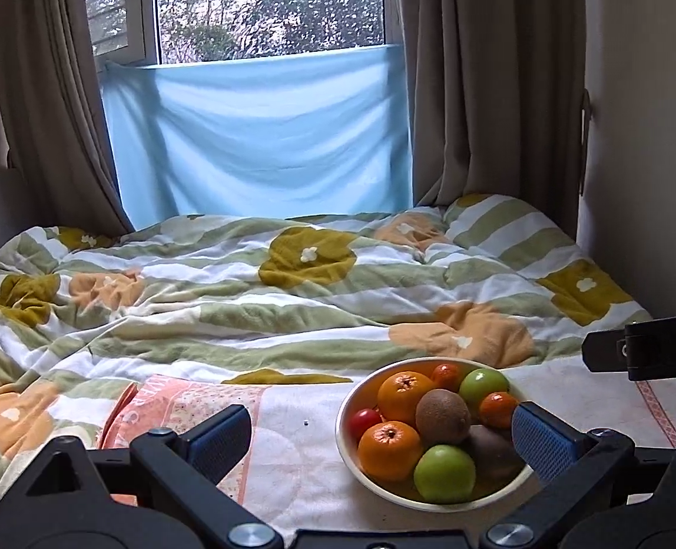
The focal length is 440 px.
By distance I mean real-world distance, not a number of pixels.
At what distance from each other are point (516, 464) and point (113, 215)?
1640mm

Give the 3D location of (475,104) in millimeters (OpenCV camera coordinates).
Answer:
(405, -526, 1222)

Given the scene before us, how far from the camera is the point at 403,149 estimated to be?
1.61 m

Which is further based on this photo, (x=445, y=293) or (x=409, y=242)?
(x=409, y=242)

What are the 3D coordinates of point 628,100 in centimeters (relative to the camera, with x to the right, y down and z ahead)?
(86.1, -55.7, 104.7)

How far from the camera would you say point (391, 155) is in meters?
1.62

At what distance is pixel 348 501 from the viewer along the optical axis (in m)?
0.36

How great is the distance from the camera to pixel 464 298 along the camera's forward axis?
0.96m

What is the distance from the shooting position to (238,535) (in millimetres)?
60

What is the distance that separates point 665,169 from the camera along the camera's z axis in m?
0.93

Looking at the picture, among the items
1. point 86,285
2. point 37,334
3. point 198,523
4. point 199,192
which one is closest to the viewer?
point 198,523

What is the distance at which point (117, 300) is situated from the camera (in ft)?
3.48

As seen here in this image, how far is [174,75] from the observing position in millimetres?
1466

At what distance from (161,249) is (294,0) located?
3.290 ft

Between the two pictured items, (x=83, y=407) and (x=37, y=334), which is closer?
(x=83, y=407)

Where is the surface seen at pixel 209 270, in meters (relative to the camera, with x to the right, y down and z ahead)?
(-0.349, -0.013, 1.163)

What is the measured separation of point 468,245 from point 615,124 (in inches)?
25.54

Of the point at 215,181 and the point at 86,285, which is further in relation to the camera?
the point at 215,181

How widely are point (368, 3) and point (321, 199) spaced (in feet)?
2.56

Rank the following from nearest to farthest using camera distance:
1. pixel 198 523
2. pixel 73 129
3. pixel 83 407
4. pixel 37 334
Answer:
pixel 198 523 → pixel 83 407 → pixel 37 334 → pixel 73 129

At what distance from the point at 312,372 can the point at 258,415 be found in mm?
338

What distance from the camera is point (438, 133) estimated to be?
1.33 metres

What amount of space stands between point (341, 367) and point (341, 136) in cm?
104.2
